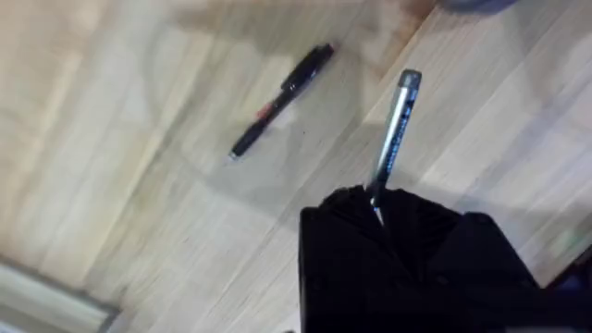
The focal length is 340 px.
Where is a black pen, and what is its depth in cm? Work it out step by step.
Position in the image: (307, 69)
Edge pixels: (230, 157), (329, 44)
Apparent span = √((329 − 230)² + (157 − 44)²) = 150 px
Actual span ≈ 13.5 cm
Distance from the camera = focal length × actual span ÷ apparent span = 340 × 13.5 ÷ 150 = 30.6 cm
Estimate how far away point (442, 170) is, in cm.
32.9
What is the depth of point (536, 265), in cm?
36.2
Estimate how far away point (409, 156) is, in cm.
32.4
